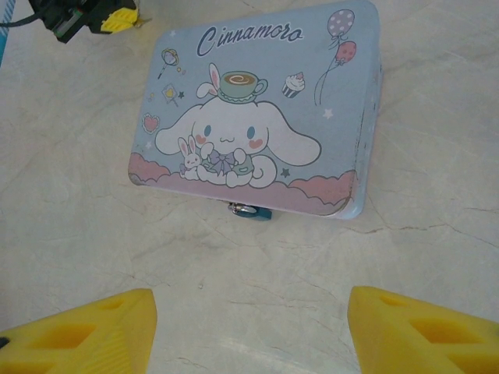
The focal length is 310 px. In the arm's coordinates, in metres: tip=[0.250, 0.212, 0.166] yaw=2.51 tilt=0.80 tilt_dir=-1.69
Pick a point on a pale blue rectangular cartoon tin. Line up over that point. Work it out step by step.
Pale blue rectangular cartoon tin: pixel (257, 93)
Where the gripper would land: (343, 274)
Error right in the picture ≈ -0.032 m
Error up in the picture ≈ 0.117 m
Picture right, in the arm's axes = (cos(yaw), sin(yaw)) = (cos(2.51), sin(2.51)) = (-0.807, 0.590)
Picture up, in the arm's axes = (-sin(yaw), cos(yaw)) = (-0.590, -0.807)
Move = error right × picture right + error up × picture up = -0.032 × (-0.807, 0.590) + 0.117 × (-0.590, -0.807) = (-0.043, -0.113) m
Target = tip + move = (0.250, 0.212) + (-0.043, -0.113) = (0.207, 0.099) m
Length of the move = √((-0.043)² + (-0.113)²) = 0.121 m
Lined up before the move (within 0.02 m)? 0.121 ≥ 0.02, so no
